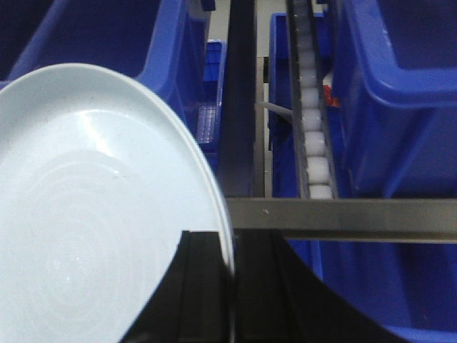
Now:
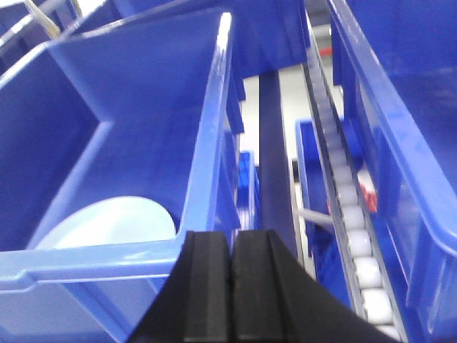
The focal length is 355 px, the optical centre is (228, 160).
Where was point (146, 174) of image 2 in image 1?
[111, 47]
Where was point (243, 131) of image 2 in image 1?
[214, 10]
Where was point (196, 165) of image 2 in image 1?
[159, 17]
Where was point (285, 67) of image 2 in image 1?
out of view
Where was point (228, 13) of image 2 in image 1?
out of view
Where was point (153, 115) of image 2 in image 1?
out of view
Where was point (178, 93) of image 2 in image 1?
out of view
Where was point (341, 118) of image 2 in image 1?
[315, 5]
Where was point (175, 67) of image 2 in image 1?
out of view
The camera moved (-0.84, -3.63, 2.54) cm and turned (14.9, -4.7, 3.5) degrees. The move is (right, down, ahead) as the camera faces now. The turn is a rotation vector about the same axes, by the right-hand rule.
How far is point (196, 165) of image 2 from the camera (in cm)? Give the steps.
Match in image 1: (159, 17)
Lens distortion: small
With the camera's turn undone = (159, 17) rotated by (-14.9, 4.7, -3.5) degrees = (187, 120)
Parallax in y = 120 - 165 = -45 px
Pixels from centre = 120 - 160 = -40 px
Depth = (focal length * move down - pixels from centre * move ahead) / parallax = (355 * (-3.63) - (-40) * 2.54) / (-45) = (-1288.65 - (-101.6)) / (-45) = -1187.05 / (-45) = 26.4 cm
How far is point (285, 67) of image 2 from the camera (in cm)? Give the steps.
Match in image 1: out of view, so can't triangulate
Estimated depth ≈ 66.7 cm
